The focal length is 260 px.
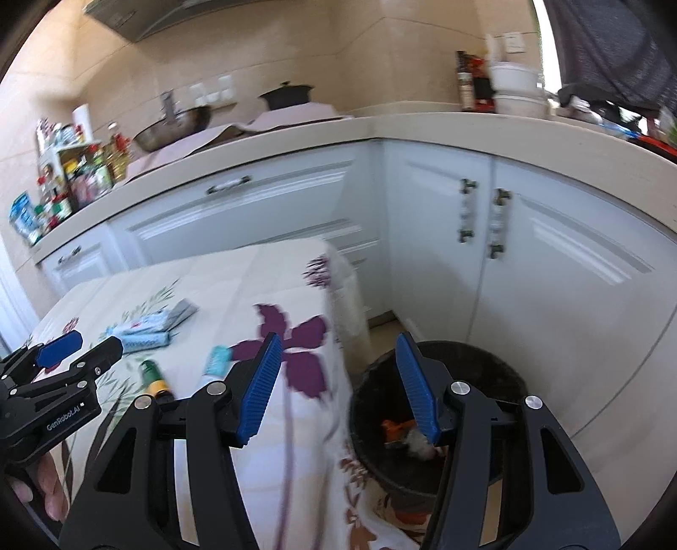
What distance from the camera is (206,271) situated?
37.0cm

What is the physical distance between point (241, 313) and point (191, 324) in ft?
0.216

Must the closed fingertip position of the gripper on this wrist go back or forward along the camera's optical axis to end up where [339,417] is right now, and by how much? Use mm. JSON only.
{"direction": "forward", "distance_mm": 77}

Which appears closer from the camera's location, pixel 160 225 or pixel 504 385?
pixel 504 385

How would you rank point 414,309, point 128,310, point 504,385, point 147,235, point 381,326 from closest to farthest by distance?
point 128,310 → point 504,385 → point 147,235 → point 414,309 → point 381,326

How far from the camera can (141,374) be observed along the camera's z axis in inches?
7.83

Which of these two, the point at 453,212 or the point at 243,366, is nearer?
the point at 243,366

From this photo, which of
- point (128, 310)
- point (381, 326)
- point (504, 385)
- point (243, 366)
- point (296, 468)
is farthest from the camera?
point (381, 326)

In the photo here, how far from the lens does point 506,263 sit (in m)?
0.370

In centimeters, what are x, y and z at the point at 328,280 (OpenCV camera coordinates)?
(-1.3, 0.9, 31.9)

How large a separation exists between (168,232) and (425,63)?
0.936 metres

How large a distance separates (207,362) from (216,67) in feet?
3.984

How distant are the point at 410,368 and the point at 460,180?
42.3cm

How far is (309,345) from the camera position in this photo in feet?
0.720

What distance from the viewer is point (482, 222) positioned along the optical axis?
0.394m

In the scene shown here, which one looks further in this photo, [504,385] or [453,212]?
[453,212]

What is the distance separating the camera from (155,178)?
0.497 meters

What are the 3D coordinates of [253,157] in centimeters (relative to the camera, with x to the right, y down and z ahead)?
(-21.0, -28.0, 56.4)

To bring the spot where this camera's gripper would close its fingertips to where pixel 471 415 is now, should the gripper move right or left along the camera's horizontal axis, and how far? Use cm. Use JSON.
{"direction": "right", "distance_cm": 3.7}

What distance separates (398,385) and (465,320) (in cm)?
22.7

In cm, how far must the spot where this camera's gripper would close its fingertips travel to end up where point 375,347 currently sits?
84.8

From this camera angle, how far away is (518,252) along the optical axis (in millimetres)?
336

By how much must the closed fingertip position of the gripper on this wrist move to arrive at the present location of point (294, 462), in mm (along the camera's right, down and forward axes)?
(-30, 83, 2)

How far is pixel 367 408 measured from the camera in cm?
36.9

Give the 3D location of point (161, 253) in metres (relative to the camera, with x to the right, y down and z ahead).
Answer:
(-0.499, -0.055, 0.607)

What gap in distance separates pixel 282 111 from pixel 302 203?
1.098 feet

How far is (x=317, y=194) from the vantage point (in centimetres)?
67.9
